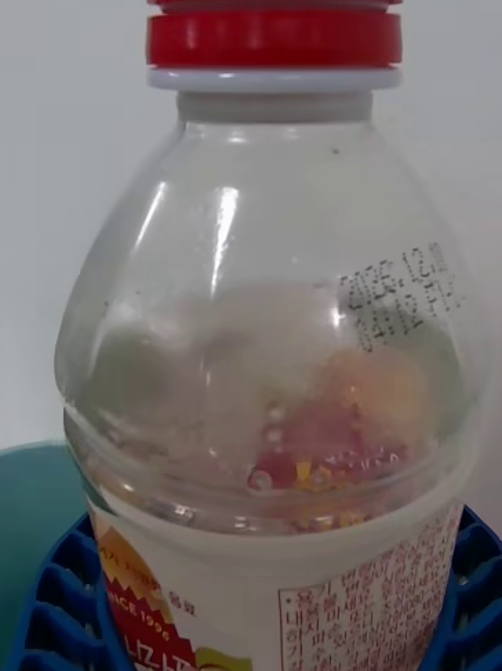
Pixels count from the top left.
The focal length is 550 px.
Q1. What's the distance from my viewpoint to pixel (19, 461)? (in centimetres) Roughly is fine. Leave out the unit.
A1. 34

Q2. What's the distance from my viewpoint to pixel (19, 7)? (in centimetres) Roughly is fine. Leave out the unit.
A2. 31

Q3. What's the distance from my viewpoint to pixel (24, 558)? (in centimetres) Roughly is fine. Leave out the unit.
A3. 36

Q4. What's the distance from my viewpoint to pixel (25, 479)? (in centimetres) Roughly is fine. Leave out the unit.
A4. 34

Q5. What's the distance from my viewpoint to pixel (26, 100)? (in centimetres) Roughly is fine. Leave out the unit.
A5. 34

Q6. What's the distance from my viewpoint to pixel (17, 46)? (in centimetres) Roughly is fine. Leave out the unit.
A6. 32

